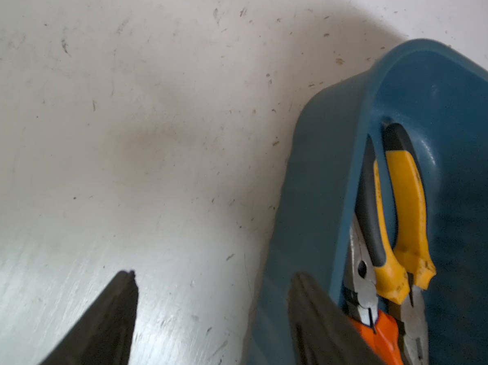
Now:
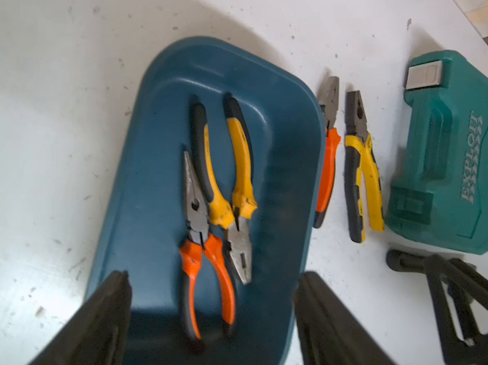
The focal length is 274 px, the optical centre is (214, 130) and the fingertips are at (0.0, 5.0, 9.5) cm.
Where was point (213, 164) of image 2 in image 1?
[384, 213]
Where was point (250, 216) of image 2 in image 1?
[427, 286]
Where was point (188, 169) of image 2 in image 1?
[353, 222]
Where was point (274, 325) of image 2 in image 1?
out of view
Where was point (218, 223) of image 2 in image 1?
[392, 297]
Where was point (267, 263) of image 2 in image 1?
[445, 351]
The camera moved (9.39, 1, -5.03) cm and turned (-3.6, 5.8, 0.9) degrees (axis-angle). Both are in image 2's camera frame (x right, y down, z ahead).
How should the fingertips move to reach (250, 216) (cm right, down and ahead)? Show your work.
In image 1: (427, 286)
Lens distortion: small
Without the rotation = (427, 286) rotated by (3.6, -5.8, -0.9) degrees = (382, 252)
Parallax in x = 382 - 250 = 132 px
Pixels from centre = 382 - 214 = 168 px
Depth = (focal length × move right - pixels from centre × move ahead) / parallax = (274 × 9.39 - 168 × (-5.03)) / 132 = (2572.86 - (-845.04)) / 132 = 3417.9 / 132 = 25.9 cm
Right of the camera ≈ 3.4 cm
Down from the camera ≈ 7.7 cm
From the fingertips = (right, down, depth) - fingertips = (3.4, 7.7, 25.9) - (0.0, 5.0, 9.5) = (3.4, 2.7, 16.4) cm
Between the fingers? no
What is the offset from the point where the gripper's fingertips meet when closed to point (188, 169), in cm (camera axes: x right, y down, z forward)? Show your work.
In image 1: (353, 222)
Lens distortion: small
Without the rotation = (353, 222) rotated by (3.6, -5.8, -0.9) degrees = (319, 198)
Parallax in x = 319 - 188 = 131 px
Pixels from centre = 319 - 214 = 105 px
Depth = (focal length × move right - pixels from centre × move ahead) / parallax = (274 × 9.39 - 105 × (-5.03)) / 131 = (2572.86 - (-528.15)) / 131 = 3101.01 / 131 = 23.7 cm
Right of the camera ≈ -2.2 cm
Down from the camera ≈ 3.2 cm
From the fingertips = (right, down, depth) - fingertips = (-2.2, 3.2, 23.7) - (0.0, 5.0, 9.5) = (-2.2, -1.8, 14.2) cm
Between the fingers? no
